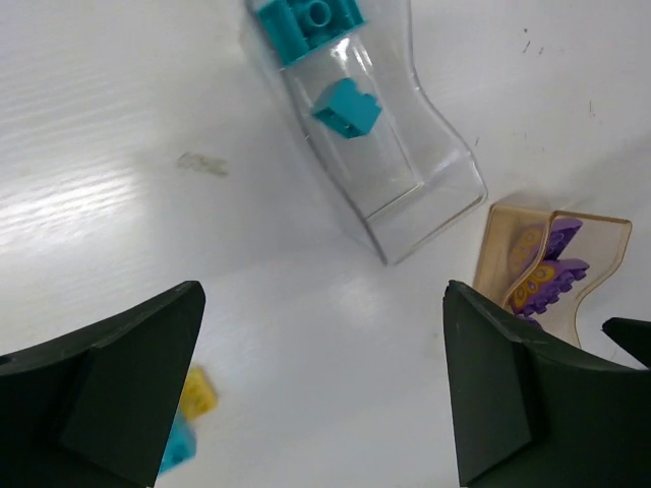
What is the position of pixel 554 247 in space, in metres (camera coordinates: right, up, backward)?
(0.183, 0.000, -0.316)

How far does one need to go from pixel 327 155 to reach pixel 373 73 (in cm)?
6.4

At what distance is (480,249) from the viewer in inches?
13.11

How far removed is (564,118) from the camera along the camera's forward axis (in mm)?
328

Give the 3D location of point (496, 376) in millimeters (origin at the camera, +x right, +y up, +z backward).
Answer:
(41, -31, -95)

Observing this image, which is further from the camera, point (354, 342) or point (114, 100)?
point (354, 342)

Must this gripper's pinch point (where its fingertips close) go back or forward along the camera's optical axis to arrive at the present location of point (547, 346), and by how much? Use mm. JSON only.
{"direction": "back", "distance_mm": 63}

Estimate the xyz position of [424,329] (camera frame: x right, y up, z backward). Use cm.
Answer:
(8.3, -6.9, -33.4)

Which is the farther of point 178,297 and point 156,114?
point 156,114

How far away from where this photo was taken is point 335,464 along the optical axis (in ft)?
1.11

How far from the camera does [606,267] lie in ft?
0.99

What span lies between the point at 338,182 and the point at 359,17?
0.335 ft

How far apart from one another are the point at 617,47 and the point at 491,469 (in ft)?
1.24

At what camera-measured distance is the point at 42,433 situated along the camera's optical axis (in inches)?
2.81

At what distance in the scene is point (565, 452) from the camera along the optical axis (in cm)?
6.6

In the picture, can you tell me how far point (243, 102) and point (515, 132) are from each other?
21.4 cm

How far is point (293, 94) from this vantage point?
25.8cm

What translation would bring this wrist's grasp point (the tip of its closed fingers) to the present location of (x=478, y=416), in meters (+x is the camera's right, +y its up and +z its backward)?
(0.047, -0.029, 0.043)

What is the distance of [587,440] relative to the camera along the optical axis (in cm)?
6.0

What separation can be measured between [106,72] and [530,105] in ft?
0.99

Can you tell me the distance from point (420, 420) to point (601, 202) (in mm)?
258

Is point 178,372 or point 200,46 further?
point 200,46

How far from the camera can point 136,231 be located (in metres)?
0.25

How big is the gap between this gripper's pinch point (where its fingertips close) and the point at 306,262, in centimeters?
13.8

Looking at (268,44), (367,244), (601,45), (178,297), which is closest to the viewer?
(178,297)

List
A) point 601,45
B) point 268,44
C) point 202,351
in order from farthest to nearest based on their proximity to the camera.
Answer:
point 601,45 → point 202,351 → point 268,44

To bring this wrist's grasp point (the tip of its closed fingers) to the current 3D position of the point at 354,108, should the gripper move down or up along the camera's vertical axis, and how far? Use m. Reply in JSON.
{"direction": "up", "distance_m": 0.100}
